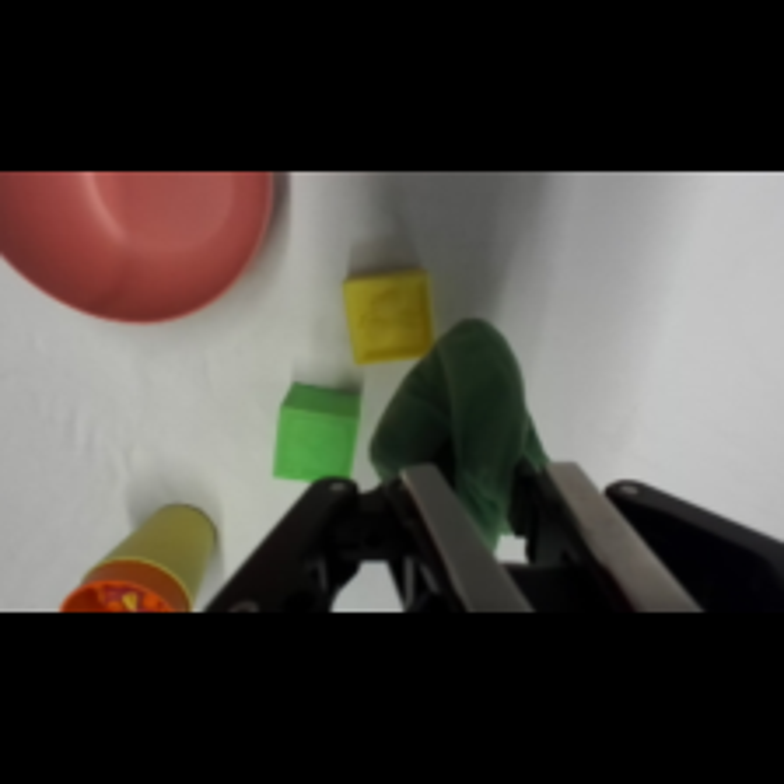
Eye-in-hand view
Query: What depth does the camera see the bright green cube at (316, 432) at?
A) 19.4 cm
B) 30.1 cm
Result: B
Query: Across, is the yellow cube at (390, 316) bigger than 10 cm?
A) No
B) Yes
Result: A
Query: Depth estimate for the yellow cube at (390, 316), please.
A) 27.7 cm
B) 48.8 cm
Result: A
